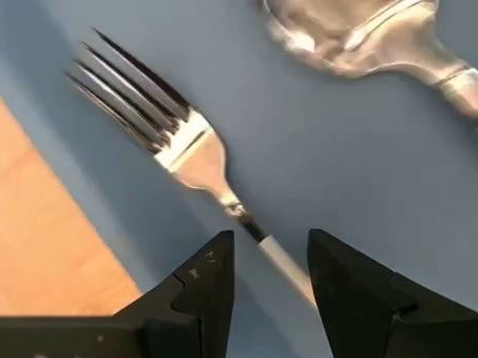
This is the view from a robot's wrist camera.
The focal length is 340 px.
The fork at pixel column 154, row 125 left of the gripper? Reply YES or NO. YES
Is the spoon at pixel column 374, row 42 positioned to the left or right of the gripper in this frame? right
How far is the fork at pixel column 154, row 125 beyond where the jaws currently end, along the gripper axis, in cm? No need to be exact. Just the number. 2
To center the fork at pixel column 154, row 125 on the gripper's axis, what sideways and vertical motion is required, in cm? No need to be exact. left by 4; up by 4
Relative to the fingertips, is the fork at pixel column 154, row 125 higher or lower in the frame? higher
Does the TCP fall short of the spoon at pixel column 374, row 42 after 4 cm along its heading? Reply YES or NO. NO
